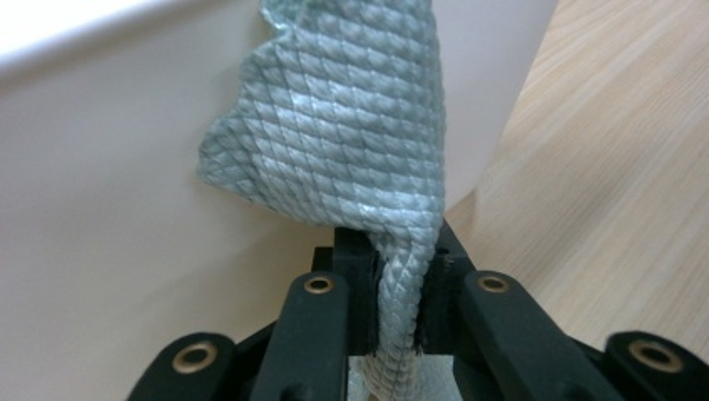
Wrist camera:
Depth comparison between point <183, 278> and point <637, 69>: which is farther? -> Point <637, 69>.
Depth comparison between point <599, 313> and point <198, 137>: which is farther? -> Point <599, 313>.
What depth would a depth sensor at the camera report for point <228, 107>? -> 0.071 meters.
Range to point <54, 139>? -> 0.056 meters.
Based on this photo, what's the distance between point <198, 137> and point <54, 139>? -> 0.022 meters.
